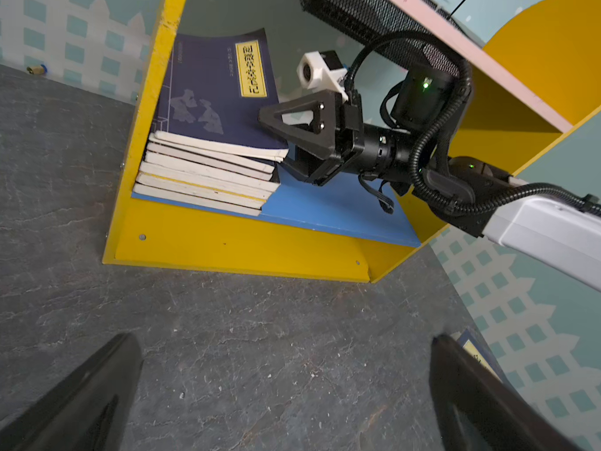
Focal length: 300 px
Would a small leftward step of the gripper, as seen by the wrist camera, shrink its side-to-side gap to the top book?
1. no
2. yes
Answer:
2
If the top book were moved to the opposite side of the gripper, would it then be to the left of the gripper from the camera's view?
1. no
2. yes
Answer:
1
